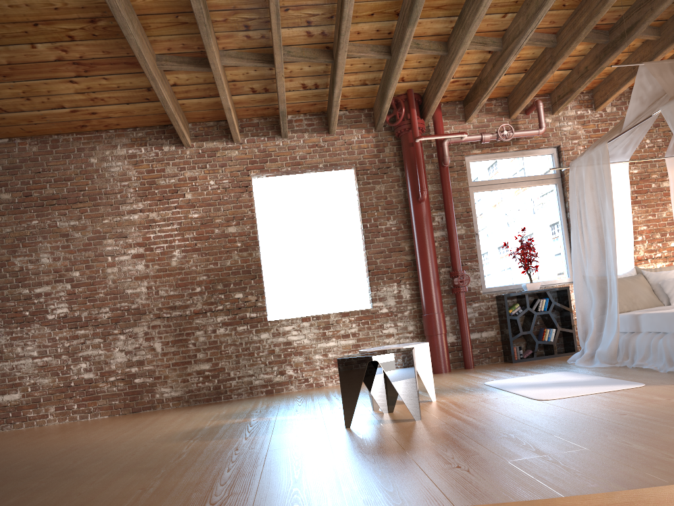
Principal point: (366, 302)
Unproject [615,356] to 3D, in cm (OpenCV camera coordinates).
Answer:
(234, 50, 544)

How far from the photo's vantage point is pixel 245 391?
6959 millimetres

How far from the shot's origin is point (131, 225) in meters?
6.90

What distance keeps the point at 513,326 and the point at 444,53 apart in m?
3.29

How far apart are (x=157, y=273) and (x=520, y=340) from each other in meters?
4.55

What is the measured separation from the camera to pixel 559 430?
10.3 feet

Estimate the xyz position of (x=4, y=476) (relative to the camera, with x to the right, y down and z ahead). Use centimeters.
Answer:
(-241, 115, 388)

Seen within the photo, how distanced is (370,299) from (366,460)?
4367 mm

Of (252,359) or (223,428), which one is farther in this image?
(252,359)

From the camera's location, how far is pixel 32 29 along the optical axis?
4839 millimetres

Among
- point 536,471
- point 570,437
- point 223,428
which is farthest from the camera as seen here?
point 223,428

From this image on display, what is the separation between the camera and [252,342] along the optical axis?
23.0 ft

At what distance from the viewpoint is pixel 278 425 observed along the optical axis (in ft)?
14.9

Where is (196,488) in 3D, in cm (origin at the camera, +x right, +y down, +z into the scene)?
(-84, 92, 289)

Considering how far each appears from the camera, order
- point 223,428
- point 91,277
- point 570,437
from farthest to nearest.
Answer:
point 91,277, point 223,428, point 570,437

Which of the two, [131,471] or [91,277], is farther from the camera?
[91,277]

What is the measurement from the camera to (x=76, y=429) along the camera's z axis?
19.4ft

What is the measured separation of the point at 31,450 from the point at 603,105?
24.4 feet

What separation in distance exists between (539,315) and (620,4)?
355 centimetres

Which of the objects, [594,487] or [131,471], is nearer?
[594,487]

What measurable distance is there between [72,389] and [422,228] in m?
4.51

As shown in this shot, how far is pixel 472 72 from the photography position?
21.9 feet

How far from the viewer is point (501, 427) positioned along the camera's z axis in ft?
11.2
